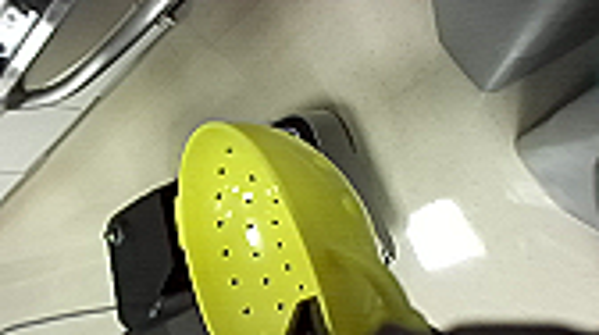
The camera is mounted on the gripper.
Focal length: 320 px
From this vantage point, how far off is the bright yellow-green bowl @ <258, 240> in mm?
219 millimeters
Do you think point <393, 69> or point <208, 247> is closer to the camera?
Point <208, 247>
is point <319, 286> nearer to camera compared to point <247, 76>
Yes or no?
Yes
Camera distance of point <144, 233> in mm?
772 millimeters
